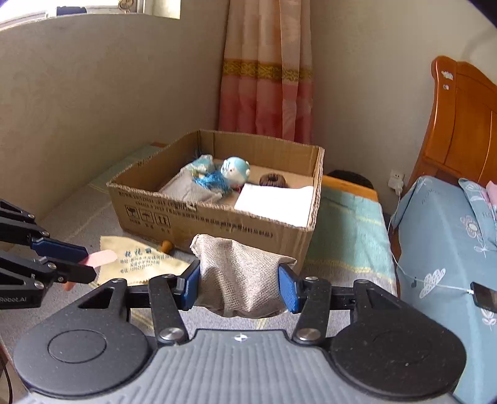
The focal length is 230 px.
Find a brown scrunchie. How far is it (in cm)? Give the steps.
Position in the image: (270, 180)
Endpoints: (260, 178), (285, 181)
Size in pixels = √((285 - 260)² + (181 - 178)²) = 25 px
Physical size ≈ 4.2 cm
Distance from the camera = focal length · physical size / size in pixels = 230 · 4.2 / 25 = 38.6 cm
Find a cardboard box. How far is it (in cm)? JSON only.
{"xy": [145, 212], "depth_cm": 25.7}
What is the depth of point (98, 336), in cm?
5.2
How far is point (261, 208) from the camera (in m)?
0.298
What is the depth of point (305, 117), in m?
0.871
